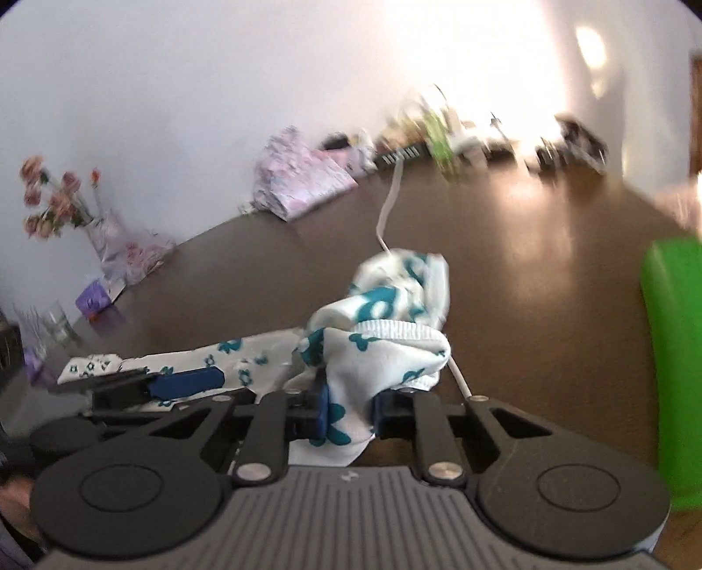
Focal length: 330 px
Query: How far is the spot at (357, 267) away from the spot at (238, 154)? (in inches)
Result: 24.6 in.
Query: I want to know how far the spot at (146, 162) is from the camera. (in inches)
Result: 30.8 in.
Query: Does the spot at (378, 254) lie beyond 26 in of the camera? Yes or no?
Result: No.
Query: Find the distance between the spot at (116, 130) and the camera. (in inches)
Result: 28.2 in.
